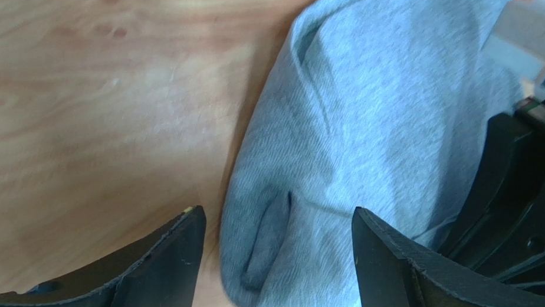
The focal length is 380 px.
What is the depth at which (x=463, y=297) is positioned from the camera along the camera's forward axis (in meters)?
0.065

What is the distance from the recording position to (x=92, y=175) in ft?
0.426

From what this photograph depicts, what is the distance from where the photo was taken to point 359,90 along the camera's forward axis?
191 mm

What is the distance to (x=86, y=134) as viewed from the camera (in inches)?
5.01

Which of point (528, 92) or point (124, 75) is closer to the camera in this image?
point (124, 75)

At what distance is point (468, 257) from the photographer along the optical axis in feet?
0.697

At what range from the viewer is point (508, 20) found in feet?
0.505

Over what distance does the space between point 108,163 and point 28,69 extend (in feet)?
0.121

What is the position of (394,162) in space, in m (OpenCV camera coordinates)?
(0.069, 0.005, 0.215)

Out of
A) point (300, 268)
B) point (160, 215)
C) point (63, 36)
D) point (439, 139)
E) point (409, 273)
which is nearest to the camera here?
point (409, 273)

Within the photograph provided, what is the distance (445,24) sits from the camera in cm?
22.1

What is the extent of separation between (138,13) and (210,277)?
0.106 metres

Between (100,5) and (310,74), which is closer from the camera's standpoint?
(100,5)

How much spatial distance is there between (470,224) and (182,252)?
171 mm

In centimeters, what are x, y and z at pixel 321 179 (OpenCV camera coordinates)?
(2.3, 1.2, 17.7)

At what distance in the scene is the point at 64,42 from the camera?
12.0 cm

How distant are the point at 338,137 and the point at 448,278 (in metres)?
0.110

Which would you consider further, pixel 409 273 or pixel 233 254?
pixel 233 254

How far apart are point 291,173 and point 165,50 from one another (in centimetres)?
7.2

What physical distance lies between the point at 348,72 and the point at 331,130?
0.030 meters

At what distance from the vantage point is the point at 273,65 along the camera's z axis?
163mm

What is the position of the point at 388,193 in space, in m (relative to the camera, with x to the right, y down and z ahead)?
(0.066, 0.023, 0.216)

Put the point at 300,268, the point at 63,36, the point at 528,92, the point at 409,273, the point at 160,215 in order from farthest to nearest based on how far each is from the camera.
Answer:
1. the point at 528,92
2. the point at 300,268
3. the point at 160,215
4. the point at 63,36
5. the point at 409,273
